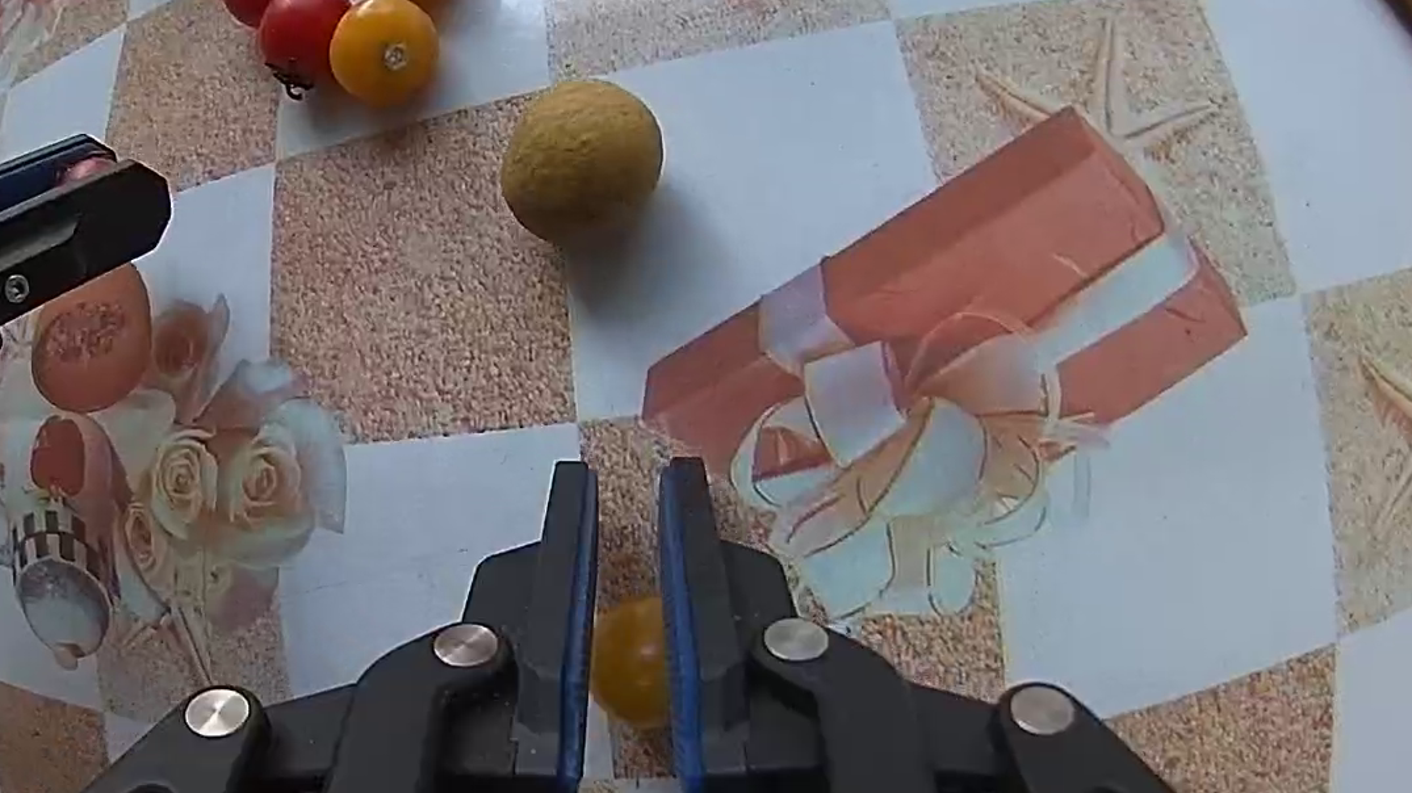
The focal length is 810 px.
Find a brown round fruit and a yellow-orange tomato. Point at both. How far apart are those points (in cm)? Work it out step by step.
Brown round fruit: at (586, 143), depth ≈ 12.3 cm
Yellow-orange tomato: at (381, 54), depth ≈ 14.6 cm
Gap across the image ≈ 4.6 cm
Depth gap = 14.6 - 12.3 = 2.3 cm
Distance = sqrt(gap across the image^2 + depth gap^2) = sqrt(4.6^2 + 2.3^2) = 5.1 cm
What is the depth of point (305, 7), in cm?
15.3
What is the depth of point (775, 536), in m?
0.123
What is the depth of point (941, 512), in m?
0.117
